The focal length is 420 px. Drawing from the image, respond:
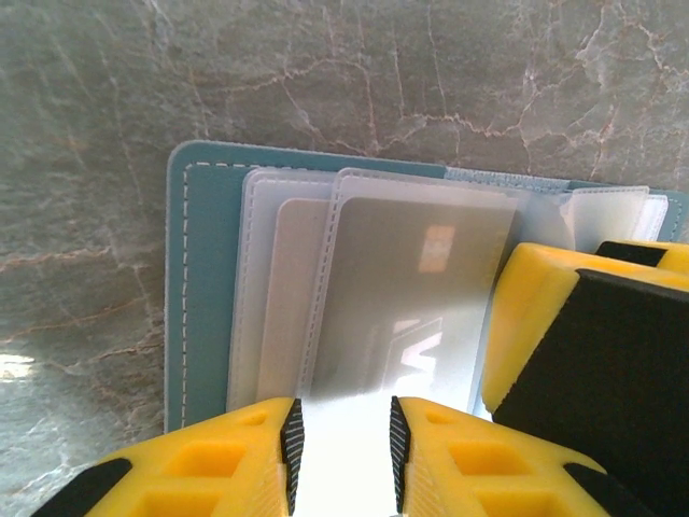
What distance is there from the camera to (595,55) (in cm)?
10.6

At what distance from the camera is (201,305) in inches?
3.33

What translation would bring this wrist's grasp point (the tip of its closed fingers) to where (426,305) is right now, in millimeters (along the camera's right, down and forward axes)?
(21, -23, 12)

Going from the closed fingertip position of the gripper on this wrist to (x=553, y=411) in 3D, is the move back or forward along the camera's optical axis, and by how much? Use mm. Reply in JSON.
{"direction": "back", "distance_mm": 20}

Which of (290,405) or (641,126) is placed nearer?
(290,405)

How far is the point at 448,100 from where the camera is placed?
93 millimetres

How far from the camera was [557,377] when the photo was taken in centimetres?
7.3

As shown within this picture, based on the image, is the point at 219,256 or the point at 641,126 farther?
the point at 641,126

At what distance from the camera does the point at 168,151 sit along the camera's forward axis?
74mm

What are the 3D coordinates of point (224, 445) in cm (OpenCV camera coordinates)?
(-1.9, 3.1, 7.0)

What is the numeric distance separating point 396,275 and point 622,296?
0.150 feet

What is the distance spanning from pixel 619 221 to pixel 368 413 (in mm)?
94

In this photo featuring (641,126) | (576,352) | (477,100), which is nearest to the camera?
(576,352)

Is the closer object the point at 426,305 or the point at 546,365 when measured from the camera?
the point at 546,365

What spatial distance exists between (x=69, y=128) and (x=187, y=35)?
0.024 meters

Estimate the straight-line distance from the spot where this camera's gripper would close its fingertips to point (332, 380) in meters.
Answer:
0.010

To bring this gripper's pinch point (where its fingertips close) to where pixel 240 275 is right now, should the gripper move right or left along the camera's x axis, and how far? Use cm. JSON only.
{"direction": "left", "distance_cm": 2.1}

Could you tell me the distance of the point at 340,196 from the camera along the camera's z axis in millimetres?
86

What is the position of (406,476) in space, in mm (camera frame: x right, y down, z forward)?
(13, 42, 82)

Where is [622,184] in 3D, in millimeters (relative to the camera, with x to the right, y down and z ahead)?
(86, -23, 128)

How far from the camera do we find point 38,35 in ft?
0.202

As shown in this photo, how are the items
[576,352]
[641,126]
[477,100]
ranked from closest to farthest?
[576,352] → [477,100] → [641,126]

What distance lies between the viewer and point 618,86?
0.113 meters

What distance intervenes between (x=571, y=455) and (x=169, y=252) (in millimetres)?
76

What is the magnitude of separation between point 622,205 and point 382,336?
85mm

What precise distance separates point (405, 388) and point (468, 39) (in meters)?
0.085

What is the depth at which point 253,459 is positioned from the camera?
0.064 metres
